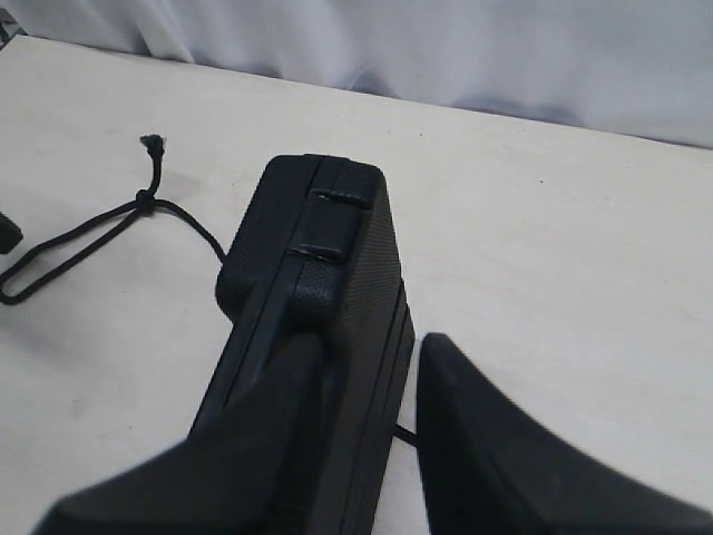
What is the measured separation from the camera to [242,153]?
56.5 centimetres

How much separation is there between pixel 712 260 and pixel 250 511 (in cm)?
47.3

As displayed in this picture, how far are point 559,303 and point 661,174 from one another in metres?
0.157

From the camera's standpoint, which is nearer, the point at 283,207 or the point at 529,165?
the point at 283,207

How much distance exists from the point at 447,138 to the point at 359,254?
338 mm

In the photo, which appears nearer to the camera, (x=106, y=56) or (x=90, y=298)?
(x=90, y=298)

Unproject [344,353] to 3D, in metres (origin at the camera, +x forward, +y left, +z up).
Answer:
(0.235, 0.005, -0.046)

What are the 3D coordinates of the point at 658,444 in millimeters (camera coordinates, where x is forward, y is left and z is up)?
(367, -201, -131)

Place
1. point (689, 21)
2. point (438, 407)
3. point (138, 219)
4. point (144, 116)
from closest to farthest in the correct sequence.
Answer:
point (438, 407)
point (689, 21)
point (138, 219)
point (144, 116)

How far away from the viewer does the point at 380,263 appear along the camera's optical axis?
26.5cm

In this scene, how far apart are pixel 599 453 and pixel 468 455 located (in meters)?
0.348

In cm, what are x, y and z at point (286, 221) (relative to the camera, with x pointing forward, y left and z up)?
(23.2, 2.9, 1.1)

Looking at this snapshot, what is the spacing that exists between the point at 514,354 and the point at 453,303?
0.060 m

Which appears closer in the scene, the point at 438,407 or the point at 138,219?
the point at 438,407

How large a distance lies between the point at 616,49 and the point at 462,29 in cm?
12.6

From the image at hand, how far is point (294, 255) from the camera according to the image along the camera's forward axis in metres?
0.222

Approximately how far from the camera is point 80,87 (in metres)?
0.661

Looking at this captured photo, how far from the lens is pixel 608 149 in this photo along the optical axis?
500mm

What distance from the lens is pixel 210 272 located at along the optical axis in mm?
491

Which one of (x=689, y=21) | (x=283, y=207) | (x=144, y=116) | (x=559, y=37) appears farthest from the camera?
(x=144, y=116)

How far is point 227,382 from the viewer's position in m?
0.197

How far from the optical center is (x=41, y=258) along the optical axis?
527 millimetres

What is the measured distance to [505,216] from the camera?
47.9cm
